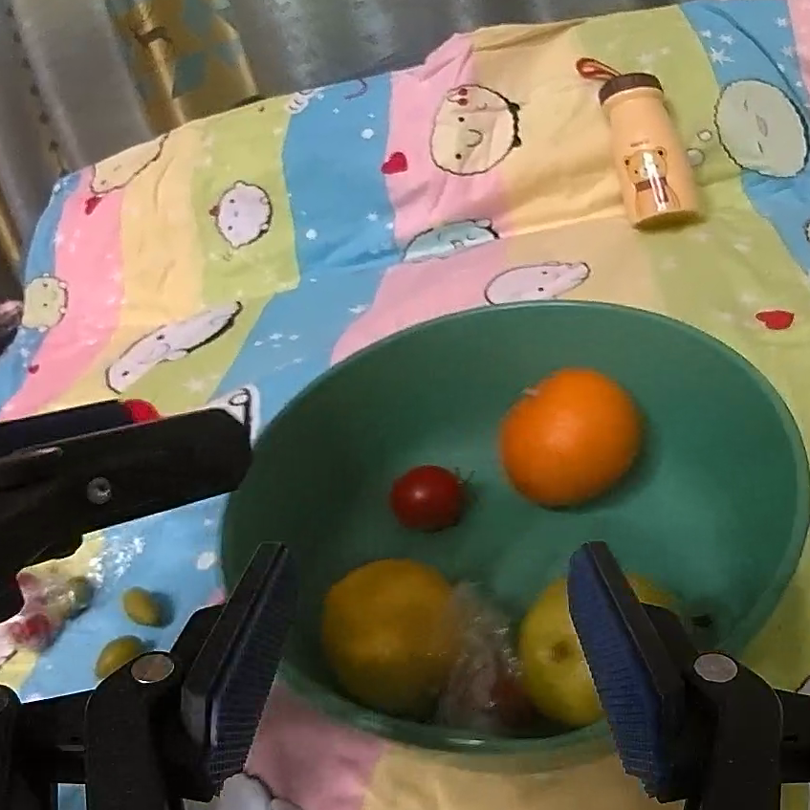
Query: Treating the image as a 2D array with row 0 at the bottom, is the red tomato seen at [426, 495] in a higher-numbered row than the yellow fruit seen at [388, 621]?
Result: Yes
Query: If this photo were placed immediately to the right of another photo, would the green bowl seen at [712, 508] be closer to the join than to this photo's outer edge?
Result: No
